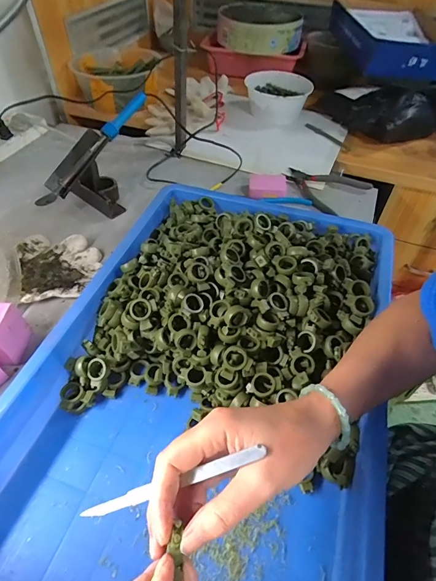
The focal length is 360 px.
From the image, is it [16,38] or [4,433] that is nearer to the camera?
[4,433]

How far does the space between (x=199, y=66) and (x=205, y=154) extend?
2.053 feet

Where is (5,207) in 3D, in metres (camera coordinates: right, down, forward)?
(-0.436, -0.171, 0.730)

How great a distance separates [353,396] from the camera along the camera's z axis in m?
0.293

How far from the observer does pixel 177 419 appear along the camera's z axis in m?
0.418

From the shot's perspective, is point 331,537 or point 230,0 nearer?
point 331,537

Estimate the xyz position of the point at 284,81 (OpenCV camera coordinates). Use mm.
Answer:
(184, -577, 981)

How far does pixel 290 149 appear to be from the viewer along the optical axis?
0.846 m

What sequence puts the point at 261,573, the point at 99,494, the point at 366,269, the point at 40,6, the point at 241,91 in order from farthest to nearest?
the point at 241,91 → the point at 40,6 → the point at 366,269 → the point at 99,494 → the point at 261,573

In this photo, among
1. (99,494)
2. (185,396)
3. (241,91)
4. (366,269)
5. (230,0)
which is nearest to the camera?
(99,494)

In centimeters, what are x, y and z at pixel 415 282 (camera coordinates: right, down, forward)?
(54.1, -2.3, 97.4)

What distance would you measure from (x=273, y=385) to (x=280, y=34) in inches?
45.17

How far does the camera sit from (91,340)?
444 mm

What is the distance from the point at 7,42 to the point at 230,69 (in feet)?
2.131

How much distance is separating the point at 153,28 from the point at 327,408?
1483 mm

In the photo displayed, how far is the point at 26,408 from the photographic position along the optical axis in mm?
376

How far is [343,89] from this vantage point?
0.941 metres

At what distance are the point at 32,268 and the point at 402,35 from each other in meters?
1.276

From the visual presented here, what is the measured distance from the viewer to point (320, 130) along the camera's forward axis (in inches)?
34.97

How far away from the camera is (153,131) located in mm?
869

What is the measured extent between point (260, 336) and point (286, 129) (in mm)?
666

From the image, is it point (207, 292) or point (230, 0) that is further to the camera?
point (230, 0)

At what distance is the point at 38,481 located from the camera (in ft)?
1.253
